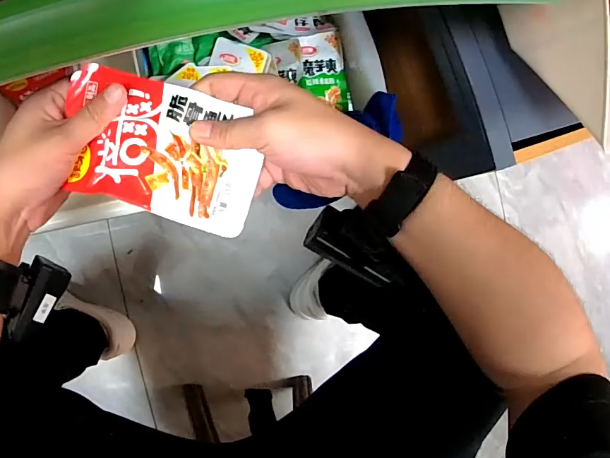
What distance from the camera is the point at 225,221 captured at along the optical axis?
30.0cm

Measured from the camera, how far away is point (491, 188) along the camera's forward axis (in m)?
0.876

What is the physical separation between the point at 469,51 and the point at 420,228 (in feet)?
0.766

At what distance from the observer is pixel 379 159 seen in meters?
0.271

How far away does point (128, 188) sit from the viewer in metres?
0.267

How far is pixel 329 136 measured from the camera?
0.266m

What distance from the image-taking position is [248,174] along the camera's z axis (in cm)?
30.4

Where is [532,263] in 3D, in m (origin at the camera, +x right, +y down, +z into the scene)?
(0.154, 0.026, 0.260)

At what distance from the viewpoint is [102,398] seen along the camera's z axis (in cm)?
69.5

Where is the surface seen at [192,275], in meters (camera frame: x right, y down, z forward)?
(-0.194, 0.082, 0.739)

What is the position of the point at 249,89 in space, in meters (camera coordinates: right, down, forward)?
(-0.036, -0.094, 0.282)

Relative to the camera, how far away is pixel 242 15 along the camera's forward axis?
0.182 metres

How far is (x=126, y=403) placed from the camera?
703mm

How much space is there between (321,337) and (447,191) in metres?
0.567
